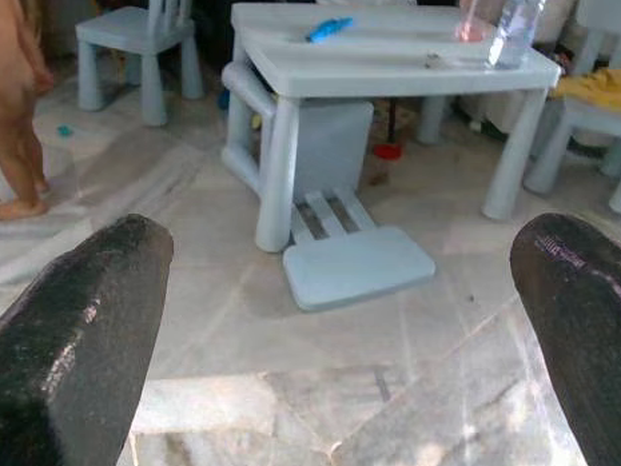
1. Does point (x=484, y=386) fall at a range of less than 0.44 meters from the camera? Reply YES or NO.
NO
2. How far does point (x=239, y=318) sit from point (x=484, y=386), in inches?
20 inches
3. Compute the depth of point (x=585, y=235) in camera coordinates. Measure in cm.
9 centimeters
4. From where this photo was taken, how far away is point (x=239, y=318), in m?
1.12 meters
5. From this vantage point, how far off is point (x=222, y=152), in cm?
150 centimeters
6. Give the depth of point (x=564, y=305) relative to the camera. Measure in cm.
8 centimeters
